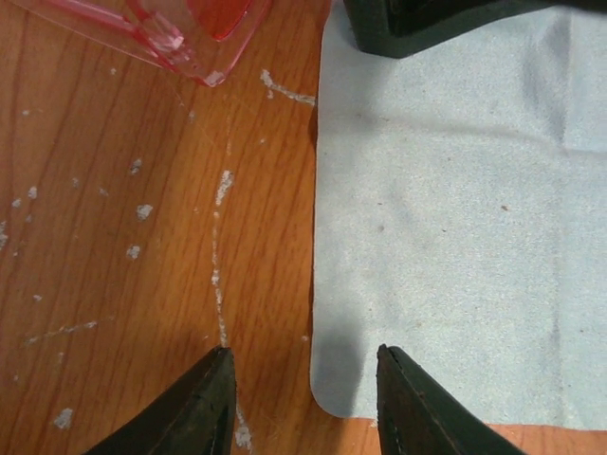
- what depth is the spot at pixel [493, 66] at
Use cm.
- 11.1 cm
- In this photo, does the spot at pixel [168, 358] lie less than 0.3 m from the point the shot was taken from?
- Yes
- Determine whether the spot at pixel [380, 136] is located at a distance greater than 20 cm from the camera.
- No
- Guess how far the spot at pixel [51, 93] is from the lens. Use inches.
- 4.3 in
